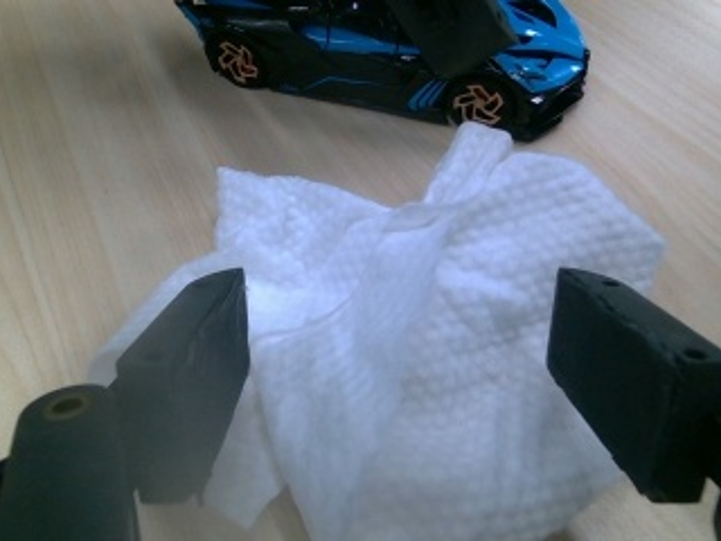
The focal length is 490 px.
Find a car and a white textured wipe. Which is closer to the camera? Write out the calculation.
Car: at (440, 61), depth ≈ 14.1 cm
White textured wipe: at (415, 429), depth ≈ 10.7 cm
Compare the depths: 10.7 < 14.1
Closer: white textured wipe
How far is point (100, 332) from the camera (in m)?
0.134
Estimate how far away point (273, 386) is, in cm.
11.4
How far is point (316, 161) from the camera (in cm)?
16.7
